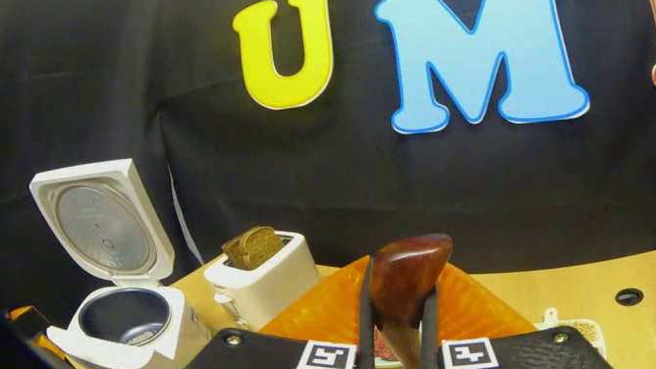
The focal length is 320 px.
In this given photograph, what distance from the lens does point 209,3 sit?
757mm

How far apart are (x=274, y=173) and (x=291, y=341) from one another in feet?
2.321

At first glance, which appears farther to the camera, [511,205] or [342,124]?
[342,124]

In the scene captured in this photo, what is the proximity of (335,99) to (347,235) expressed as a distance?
13.62 inches

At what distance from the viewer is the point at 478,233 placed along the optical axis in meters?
0.552

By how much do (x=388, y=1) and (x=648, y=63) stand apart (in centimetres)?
48.8

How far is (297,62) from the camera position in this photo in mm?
640

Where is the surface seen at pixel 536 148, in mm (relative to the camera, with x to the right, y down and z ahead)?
(340, -54, 433)

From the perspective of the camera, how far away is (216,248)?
1065mm

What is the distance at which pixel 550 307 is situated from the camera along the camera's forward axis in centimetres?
41.6

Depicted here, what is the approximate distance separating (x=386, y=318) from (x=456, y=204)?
49.0 centimetres

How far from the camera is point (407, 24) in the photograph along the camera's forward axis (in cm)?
47.6

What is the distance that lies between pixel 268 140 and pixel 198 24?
49.7cm

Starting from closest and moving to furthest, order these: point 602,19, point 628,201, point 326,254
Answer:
point 602,19 < point 628,201 < point 326,254

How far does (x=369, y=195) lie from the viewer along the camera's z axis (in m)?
0.651

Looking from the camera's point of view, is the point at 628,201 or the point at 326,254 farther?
the point at 326,254

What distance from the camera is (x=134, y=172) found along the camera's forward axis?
40.5 centimetres

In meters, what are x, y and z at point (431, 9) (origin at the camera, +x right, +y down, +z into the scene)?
(0.170, -0.339, 0.440)

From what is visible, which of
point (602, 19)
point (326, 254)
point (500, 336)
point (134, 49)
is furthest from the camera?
point (134, 49)

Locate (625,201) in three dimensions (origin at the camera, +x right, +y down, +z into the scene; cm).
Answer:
(51.2, 7.1, 37.6)

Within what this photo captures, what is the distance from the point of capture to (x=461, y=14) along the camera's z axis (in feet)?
1.363

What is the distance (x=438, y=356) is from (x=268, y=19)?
776mm

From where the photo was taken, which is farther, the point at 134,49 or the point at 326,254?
the point at 134,49
